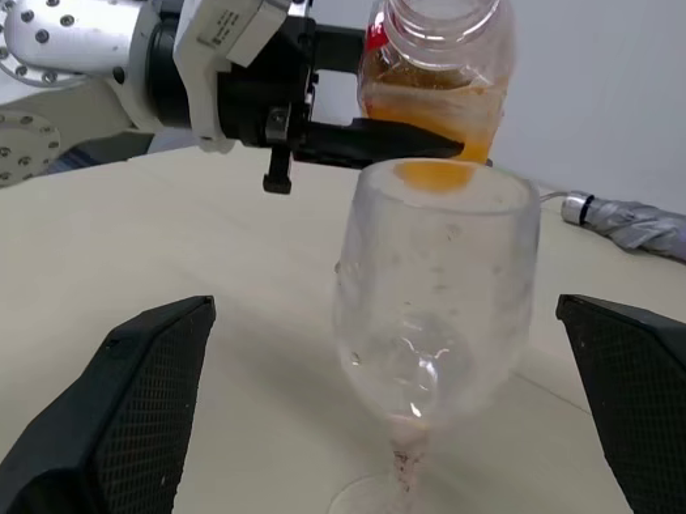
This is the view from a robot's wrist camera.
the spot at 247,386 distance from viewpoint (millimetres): 318
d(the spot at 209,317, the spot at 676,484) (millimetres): 79
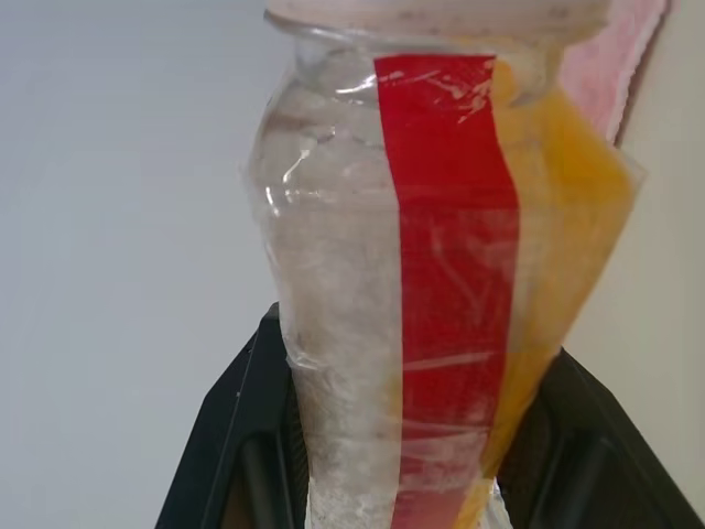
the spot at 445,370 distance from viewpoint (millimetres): 61
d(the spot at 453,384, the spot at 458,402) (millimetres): 3
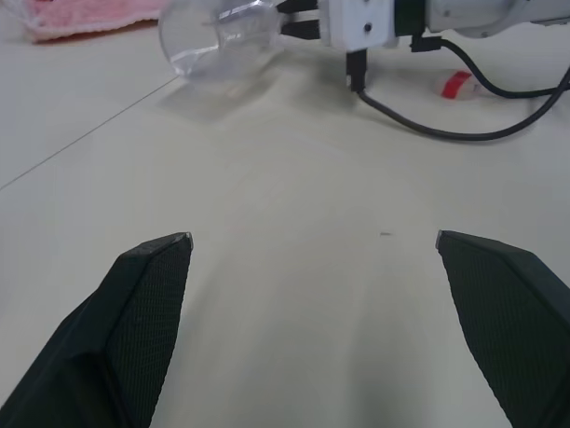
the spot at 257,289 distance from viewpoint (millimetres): 164
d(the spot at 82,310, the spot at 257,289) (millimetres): 104
